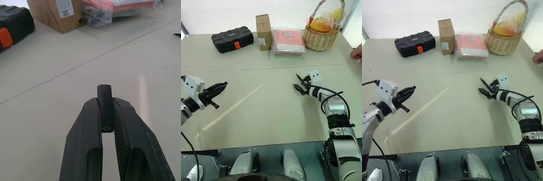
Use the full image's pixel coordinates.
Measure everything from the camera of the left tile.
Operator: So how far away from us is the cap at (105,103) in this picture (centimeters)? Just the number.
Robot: 9.2
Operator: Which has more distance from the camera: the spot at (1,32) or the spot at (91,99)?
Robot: spot at (1,32)
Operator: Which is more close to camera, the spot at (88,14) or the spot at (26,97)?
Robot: spot at (26,97)
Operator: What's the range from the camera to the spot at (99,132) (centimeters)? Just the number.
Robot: 6.4
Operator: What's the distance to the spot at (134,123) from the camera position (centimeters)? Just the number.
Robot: 6.8
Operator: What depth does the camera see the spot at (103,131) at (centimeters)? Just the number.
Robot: 8.7
